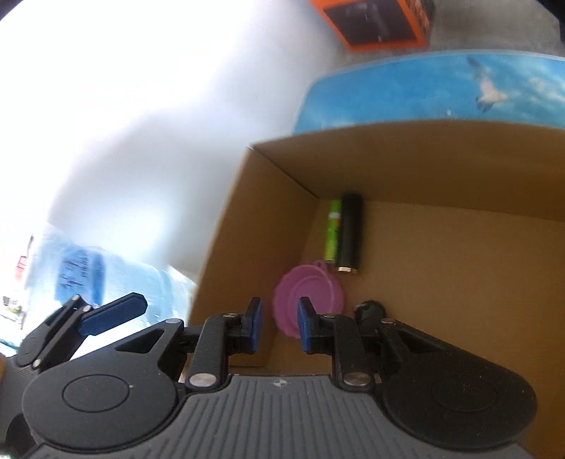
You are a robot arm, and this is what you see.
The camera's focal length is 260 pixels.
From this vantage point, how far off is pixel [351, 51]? 1.005 m
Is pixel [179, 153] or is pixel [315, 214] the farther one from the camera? Pixel [179, 153]
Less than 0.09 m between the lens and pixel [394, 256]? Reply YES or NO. NO
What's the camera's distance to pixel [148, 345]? 0.072 m
